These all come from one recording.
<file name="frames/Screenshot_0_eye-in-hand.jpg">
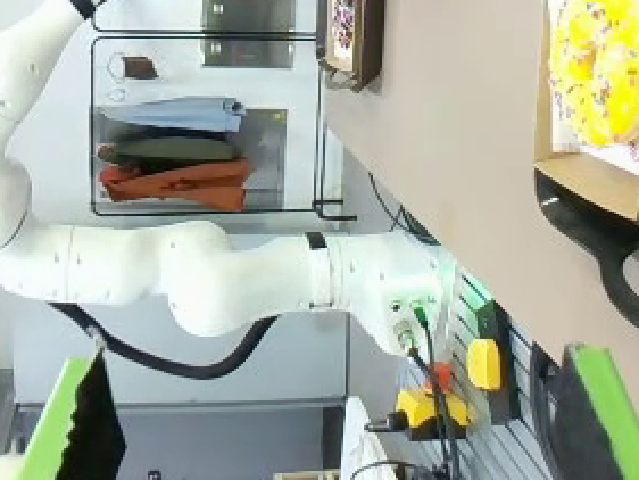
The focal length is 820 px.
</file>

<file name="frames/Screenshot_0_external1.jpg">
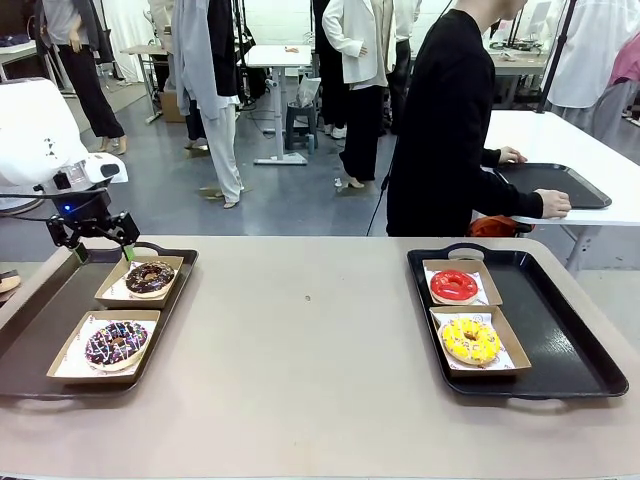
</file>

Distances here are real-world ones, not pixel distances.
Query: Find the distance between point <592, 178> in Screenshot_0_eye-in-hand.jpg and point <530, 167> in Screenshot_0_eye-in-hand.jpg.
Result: Estimated: 0.5 feet.
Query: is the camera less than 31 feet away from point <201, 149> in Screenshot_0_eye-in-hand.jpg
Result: yes
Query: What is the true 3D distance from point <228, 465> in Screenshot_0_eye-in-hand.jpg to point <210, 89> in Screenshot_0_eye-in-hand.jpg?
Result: roughly 7.6 feet
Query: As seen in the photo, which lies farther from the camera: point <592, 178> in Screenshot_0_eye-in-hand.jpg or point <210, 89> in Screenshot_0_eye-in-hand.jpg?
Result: Point <210, 89> in Screenshot_0_eye-in-hand.jpg is farther.
